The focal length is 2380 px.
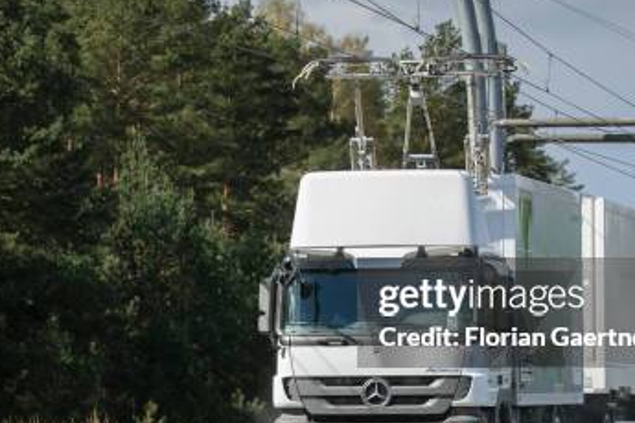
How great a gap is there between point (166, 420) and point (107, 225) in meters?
6.45

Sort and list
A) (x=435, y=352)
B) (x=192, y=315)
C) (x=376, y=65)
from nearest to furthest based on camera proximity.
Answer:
(x=435, y=352) → (x=376, y=65) → (x=192, y=315)

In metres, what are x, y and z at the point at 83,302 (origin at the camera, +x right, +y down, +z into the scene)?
(-6.87, 2.68, 69.81)

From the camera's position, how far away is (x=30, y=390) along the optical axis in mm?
65931

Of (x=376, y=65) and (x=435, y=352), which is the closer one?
(x=435, y=352)

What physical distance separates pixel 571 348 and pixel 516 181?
349 cm

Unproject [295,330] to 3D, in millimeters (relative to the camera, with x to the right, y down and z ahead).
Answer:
(-252, 1352, 27096)

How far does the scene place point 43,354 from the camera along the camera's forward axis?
6549 centimetres

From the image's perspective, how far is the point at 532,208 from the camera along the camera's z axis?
99.2 feet

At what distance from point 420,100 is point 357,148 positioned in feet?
12.9

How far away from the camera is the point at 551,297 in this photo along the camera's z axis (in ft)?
101

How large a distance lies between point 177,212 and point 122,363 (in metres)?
5.40

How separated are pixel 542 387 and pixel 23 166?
41285 mm

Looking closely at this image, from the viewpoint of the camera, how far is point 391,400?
2708cm

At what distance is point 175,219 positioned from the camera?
76789 mm

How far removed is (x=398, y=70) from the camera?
34.1 metres

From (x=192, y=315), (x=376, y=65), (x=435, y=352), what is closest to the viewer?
(x=435, y=352)

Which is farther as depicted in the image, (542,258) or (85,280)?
(85,280)

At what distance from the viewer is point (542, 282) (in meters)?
30.3

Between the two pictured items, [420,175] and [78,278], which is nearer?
[420,175]

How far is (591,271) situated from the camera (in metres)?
33.2

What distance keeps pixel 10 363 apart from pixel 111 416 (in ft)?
26.9

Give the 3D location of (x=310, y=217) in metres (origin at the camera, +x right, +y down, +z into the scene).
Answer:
(-0.09, 0.07, 27.59)
